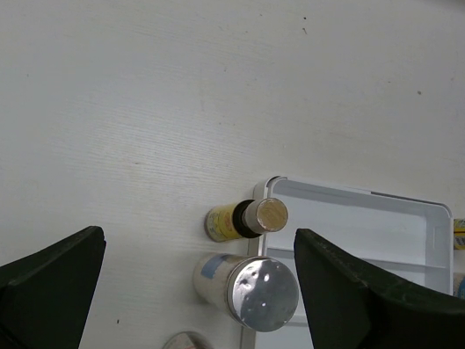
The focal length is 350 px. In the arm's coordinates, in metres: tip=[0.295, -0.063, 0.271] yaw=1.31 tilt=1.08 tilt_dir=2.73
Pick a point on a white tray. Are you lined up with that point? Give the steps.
White tray: at (403, 235)
Spot straight below the gripper: (143, 249)
Error right in the picture ≈ 0.354 m
Error up in the picture ≈ 0.022 m
Picture right, in the arm's axes = (cos(yaw), sin(yaw)) = (cos(1.31), sin(1.31)) = (0.258, 0.966)
Picture up, in the arm's axes = (-sin(yaw), cos(yaw)) = (-0.966, 0.258)
Move = error right * picture right + error up * picture up = 0.354 * (0.258, 0.966) + 0.022 * (-0.966, 0.258) = (0.070, 0.348) m
Target = tip + move = (0.295, -0.063) + (0.070, 0.348) = (0.365, 0.285) m
Length of the move = sqrt(0.070^2 + 0.348^2) = 0.355 m
Lined up (within 0.02 m)? 0.355 >= 0.02, so no
